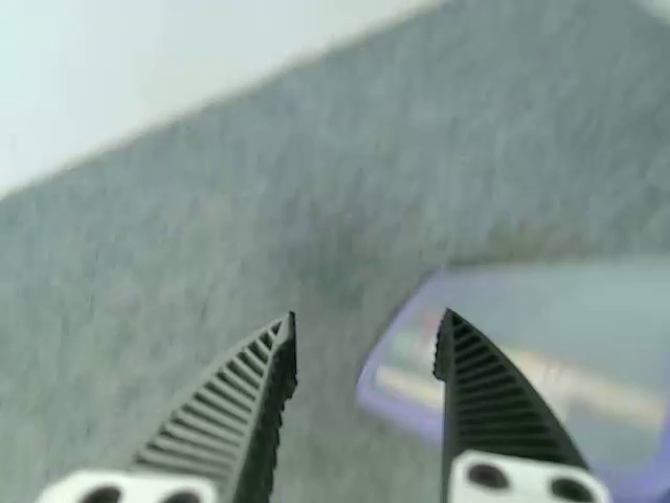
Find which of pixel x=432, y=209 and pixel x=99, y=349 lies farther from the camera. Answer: pixel x=432, y=209
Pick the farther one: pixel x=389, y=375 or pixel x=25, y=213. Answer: pixel x=25, y=213
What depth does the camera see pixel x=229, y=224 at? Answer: 40.1 centimeters
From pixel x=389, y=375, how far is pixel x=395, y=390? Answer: 1.1 centimeters
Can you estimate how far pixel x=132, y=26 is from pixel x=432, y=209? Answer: 28.1 centimeters
